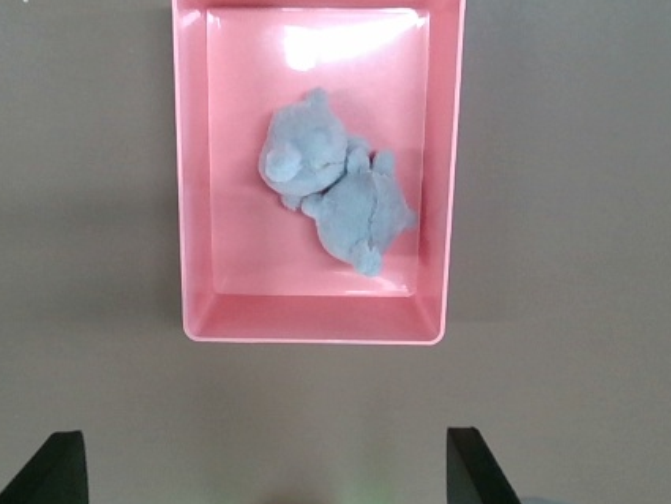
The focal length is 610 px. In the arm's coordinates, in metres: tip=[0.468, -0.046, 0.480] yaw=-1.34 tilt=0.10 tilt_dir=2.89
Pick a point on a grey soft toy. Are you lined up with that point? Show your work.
Grey soft toy: at (335, 199)
Going straight down, the gripper lands at: (311, 189)
Error right in the image ≈ 0.022 m
Error up in the image ≈ -0.011 m
Image right, in the arm's axes = (cos(yaw), sin(yaw)) = (cos(-1.34), sin(-1.34)) = (0.229, -0.973)
Image up, in the arm's axes = (-sin(yaw), cos(yaw)) = (0.973, 0.229)
Move = error right × image right + error up × image up = 0.022 × (0.229, -0.973) + (-0.011) × (0.973, 0.229) = (-0.006, -0.024) m
New position = tip + move = (0.468, -0.046) + (-0.006, -0.024) = (0.462, -0.070) m
Length of the move = √((-0.006)² + (-0.024)²) = 0.025 m
Lined up (within 0.02 m)? 0.025 ≥ 0.02, so no
